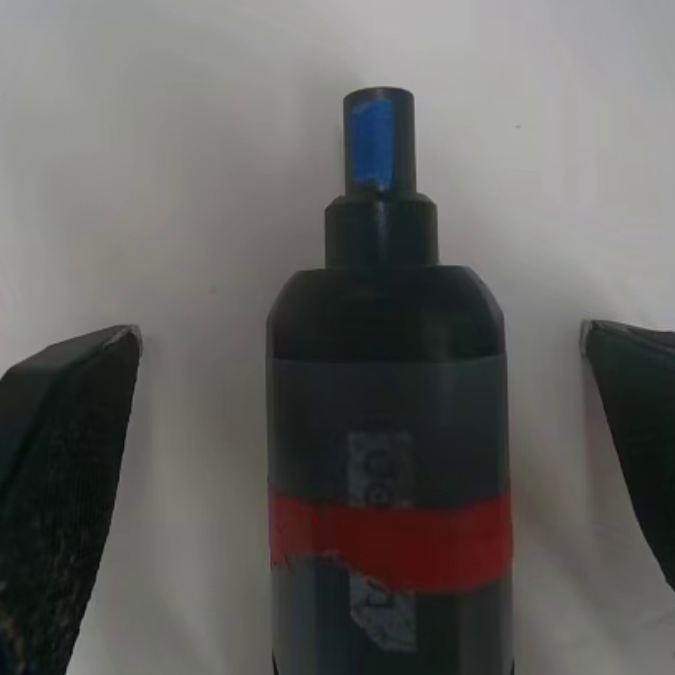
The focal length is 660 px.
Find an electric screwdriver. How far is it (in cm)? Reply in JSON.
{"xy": [385, 432], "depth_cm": 7.9}
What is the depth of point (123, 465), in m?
0.113
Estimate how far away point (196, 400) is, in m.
0.110
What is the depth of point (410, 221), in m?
0.086
